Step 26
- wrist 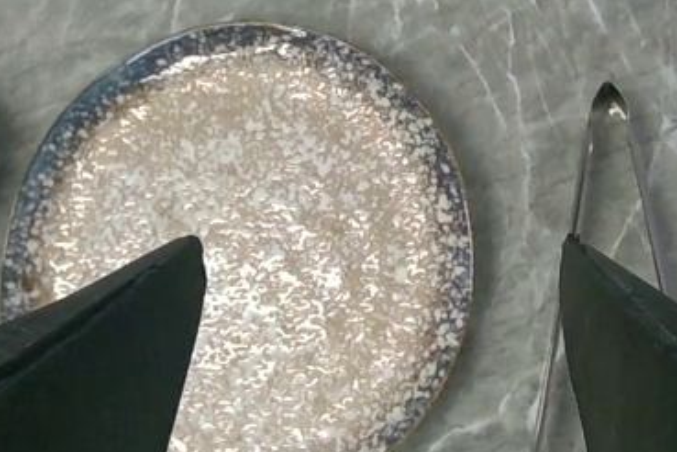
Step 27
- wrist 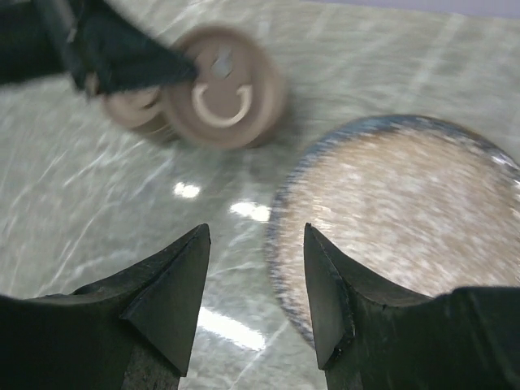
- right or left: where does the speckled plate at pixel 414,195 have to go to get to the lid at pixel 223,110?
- left
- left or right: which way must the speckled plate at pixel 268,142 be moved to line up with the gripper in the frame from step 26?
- right
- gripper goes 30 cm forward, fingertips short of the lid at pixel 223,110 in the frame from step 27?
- no
